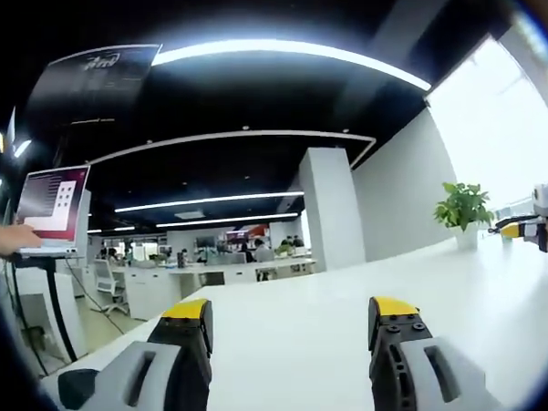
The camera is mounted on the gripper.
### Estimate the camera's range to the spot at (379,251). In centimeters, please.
Approximately 265.6 cm.

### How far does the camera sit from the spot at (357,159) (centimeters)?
Estimated at 314.1 cm.

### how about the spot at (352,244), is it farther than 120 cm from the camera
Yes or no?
Yes

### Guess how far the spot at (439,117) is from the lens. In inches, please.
Looks like 56.3 in.

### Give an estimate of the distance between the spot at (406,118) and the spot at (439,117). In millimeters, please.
About 601 mm.

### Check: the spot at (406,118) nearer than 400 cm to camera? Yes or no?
Yes

